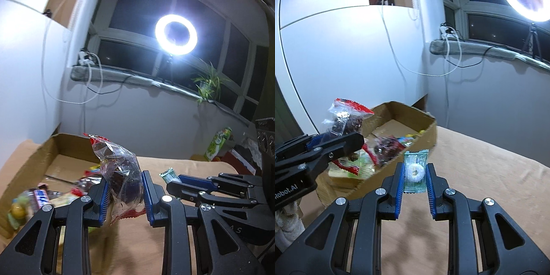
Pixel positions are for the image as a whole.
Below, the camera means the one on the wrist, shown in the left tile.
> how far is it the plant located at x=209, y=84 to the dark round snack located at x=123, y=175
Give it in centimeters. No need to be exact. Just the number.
81
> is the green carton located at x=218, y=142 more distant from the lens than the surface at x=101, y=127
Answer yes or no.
Yes.
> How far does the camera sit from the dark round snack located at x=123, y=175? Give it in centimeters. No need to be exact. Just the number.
9
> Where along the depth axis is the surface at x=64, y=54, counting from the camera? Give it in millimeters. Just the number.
451
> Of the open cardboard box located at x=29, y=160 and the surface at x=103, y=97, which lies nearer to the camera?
open cardboard box located at x=29, y=160
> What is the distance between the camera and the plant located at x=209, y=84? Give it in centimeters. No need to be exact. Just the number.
66
